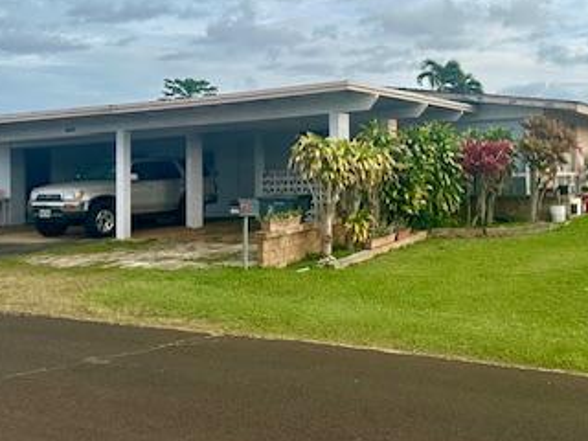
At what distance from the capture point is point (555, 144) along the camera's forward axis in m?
16.4

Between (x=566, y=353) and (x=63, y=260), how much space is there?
10145mm

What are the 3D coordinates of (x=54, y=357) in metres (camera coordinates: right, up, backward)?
(-2.09, -1.18, -8.03)

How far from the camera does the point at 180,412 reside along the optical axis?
19.9 feet

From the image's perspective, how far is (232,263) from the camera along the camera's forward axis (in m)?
13.7

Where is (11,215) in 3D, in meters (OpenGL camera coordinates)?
(-7.53, 0.17, -24.22)

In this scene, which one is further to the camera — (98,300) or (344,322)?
(98,300)

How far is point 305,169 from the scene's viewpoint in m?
13.5

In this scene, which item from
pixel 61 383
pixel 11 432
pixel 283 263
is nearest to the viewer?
pixel 11 432

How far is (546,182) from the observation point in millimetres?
17015

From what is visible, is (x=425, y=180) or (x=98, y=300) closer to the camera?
(x=98, y=300)

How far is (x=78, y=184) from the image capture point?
19.4 metres

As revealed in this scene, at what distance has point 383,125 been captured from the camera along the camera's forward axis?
17.2 m

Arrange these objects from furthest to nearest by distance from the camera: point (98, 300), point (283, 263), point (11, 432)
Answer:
1. point (283, 263)
2. point (98, 300)
3. point (11, 432)

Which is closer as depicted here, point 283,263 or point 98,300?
point 98,300

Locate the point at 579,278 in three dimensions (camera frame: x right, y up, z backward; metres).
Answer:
(3.68, -0.75, -11.08)

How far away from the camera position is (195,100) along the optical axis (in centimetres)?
1630

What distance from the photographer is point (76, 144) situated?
24.1 metres

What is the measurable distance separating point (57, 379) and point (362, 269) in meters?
6.24

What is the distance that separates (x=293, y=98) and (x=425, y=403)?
1010cm

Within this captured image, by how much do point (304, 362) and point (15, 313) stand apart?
4.66m

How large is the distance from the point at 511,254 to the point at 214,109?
6.46m

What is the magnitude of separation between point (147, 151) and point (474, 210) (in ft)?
34.2
